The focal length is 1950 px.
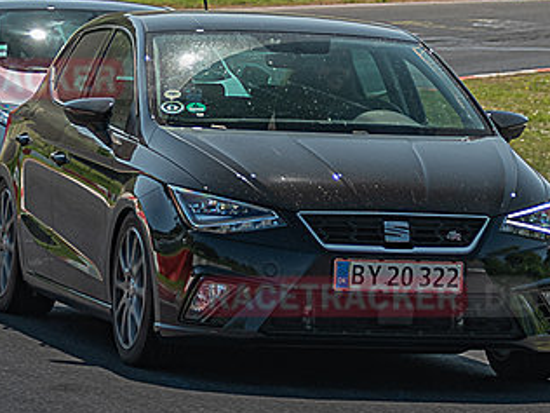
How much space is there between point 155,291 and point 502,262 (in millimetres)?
1440

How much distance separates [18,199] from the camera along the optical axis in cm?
1008

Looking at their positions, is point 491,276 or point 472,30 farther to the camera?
point 472,30

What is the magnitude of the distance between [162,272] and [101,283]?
0.81 m

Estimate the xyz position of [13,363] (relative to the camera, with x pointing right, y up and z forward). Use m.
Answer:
(-1.14, -0.68, 8.64)

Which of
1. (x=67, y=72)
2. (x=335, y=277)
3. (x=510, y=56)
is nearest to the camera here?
(x=335, y=277)

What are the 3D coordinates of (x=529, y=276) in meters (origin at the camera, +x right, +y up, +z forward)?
(1.07, -0.29, 8.17)

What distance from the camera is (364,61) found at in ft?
30.7

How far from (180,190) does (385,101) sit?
1423 millimetres

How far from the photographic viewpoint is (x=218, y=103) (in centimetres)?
897

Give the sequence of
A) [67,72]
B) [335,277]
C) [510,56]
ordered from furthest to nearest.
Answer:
[510,56]
[67,72]
[335,277]

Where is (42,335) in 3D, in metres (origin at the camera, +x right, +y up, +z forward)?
(-1.11, -0.61, 9.45)

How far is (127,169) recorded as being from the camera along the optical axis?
8637mm

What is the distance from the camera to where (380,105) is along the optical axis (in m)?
9.15

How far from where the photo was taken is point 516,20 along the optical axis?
32269mm

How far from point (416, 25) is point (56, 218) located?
845 inches

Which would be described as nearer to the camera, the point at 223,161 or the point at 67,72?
the point at 223,161

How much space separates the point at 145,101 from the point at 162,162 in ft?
2.09

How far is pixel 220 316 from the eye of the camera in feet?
26.2

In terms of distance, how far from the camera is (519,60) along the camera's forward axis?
26339 mm

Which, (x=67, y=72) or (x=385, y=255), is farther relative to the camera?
(x=67, y=72)

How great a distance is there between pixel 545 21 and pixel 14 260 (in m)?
23.0

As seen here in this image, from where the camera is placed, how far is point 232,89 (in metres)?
9.07
